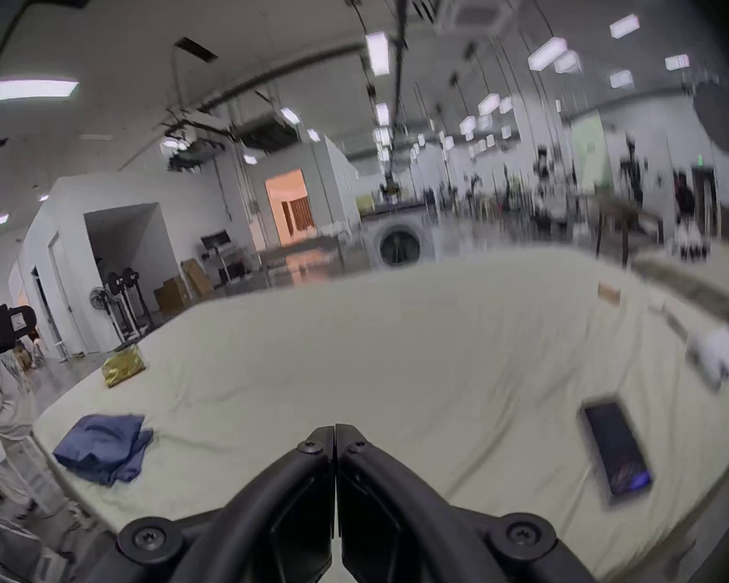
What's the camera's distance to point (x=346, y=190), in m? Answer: 7.53
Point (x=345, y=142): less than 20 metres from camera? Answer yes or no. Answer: Yes
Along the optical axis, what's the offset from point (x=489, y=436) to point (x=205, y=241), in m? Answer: 5.11
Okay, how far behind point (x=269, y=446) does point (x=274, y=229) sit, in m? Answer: 6.82
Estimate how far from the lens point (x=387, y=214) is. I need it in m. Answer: 2.19
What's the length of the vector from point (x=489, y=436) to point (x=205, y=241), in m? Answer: 6.54
